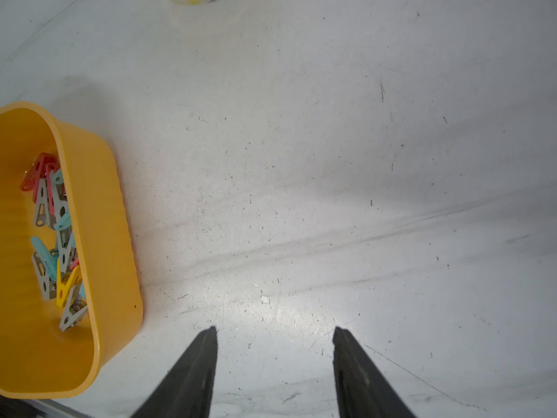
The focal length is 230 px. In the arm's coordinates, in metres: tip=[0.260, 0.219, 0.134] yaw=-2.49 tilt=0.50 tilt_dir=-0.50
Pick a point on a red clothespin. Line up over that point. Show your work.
Red clothespin: pixel (36, 173)
Spot straight below the gripper: (307, 267)
Error right in the picture ≈ -0.313 m
Error up in the picture ≈ 0.086 m
Picture right, in the arm's axes = (cos(yaw), sin(yaw)) = (cos(-2.49), sin(-2.49)) = (-0.795, -0.606)
Picture up, in the arm's axes = (-sin(yaw), cos(yaw)) = (0.606, -0.795)
Move = error right × picture right + error up × picture up = -0.313 × (-0.795, -0.606) + 0.086 × (0.606, -0.795) = (0.301, 0.121) m
Goal = tip + move = (0.260, 0.219) + (0.301, 0.121) = (0.561, 0.340) m
Distance to move = √(0.301² + 0.121²) = 0.324 m
Lined up to begin with (within 0.02 m)? 0.324 ≥ 0.02, so no
